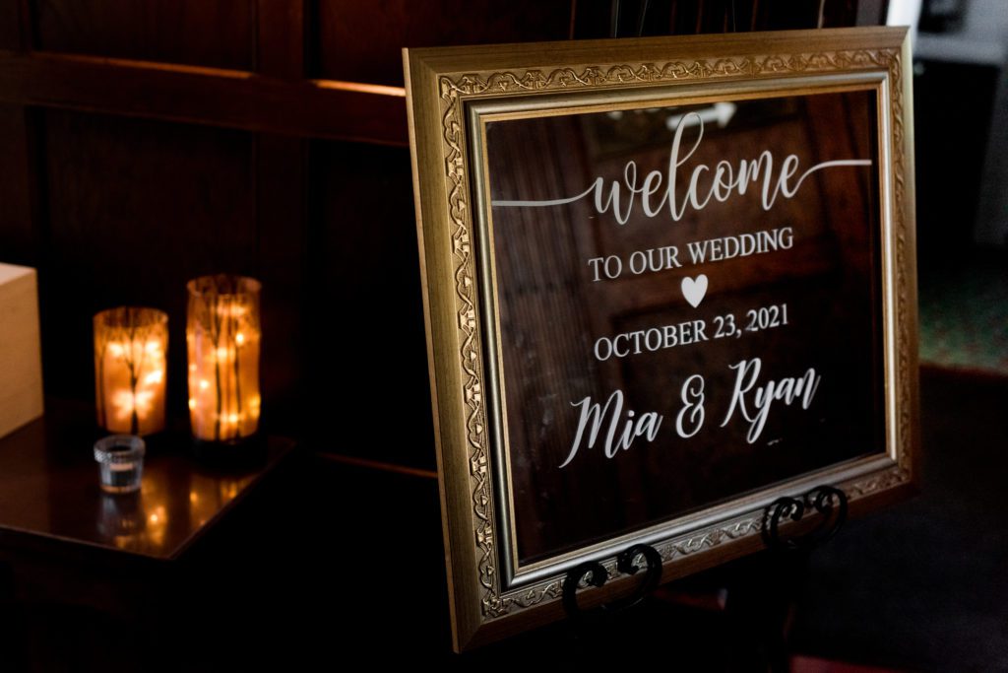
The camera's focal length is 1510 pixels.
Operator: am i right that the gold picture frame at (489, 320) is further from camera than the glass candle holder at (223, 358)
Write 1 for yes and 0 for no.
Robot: 0
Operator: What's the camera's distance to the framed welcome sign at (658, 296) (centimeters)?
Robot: Roughly 153.0 centimeters.
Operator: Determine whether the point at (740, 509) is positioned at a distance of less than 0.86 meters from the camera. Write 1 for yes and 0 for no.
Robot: 0
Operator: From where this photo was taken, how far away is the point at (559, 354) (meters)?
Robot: Roughly 1.474 meters.
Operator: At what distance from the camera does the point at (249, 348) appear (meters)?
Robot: Roughly 1.855 meters.
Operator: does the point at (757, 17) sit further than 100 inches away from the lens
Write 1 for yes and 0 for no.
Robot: 0
